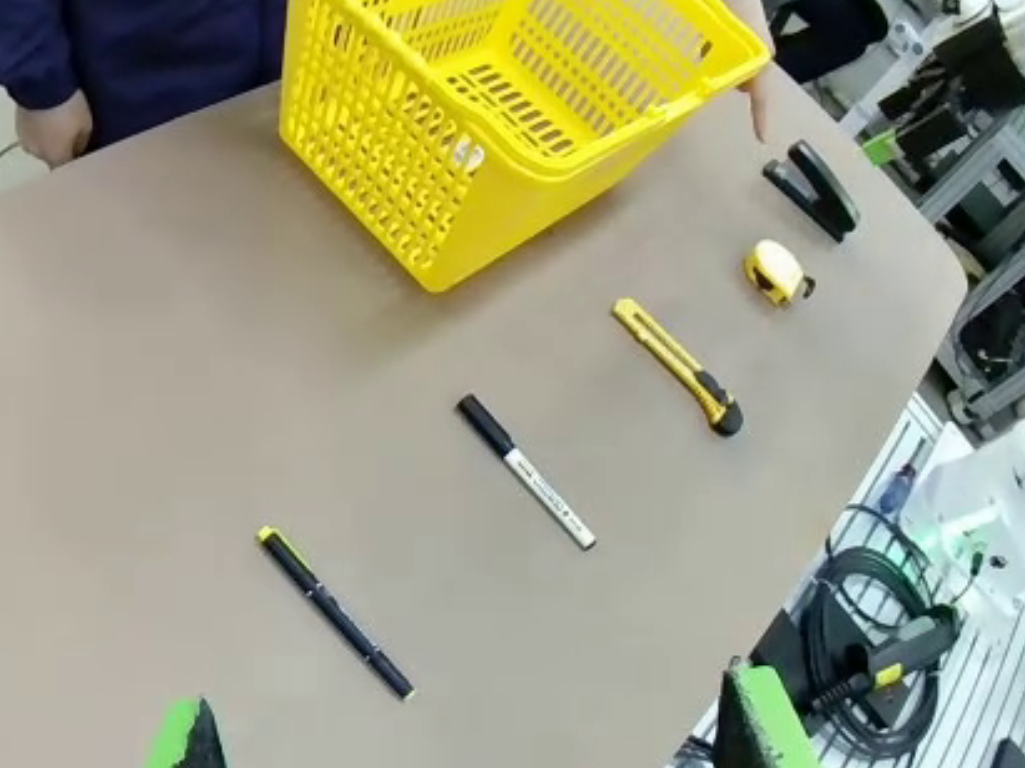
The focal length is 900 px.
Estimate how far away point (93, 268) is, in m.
0.586
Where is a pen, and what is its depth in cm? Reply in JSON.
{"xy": [278, 547], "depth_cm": 53.5}
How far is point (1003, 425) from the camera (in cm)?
235.5
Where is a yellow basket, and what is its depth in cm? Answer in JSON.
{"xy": [500, 48], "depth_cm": 82.3}
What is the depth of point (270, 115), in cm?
70.3
